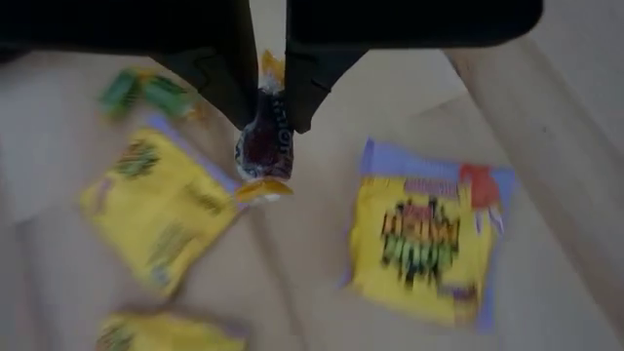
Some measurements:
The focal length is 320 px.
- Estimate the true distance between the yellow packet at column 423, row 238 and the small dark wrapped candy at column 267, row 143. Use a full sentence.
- The estimated distance from the small dark wrapped candy at column 267, row 143 to the yellow packet at column 423, row 238 is 93 millimeters.
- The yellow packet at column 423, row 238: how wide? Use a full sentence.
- The yellow packet at column 423, row 238 measures 66 millimeters across.
